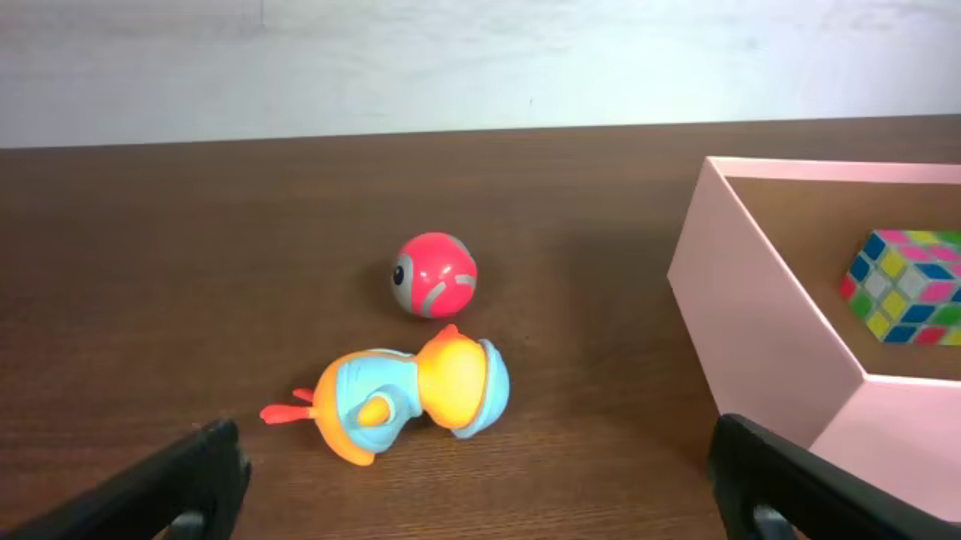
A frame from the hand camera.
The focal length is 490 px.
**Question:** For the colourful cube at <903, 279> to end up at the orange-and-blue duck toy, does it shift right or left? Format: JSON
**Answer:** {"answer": "left"}

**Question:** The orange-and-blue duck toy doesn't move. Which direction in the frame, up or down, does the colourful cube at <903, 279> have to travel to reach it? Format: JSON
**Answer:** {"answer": "down"}

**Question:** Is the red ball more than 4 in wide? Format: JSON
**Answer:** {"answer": false}

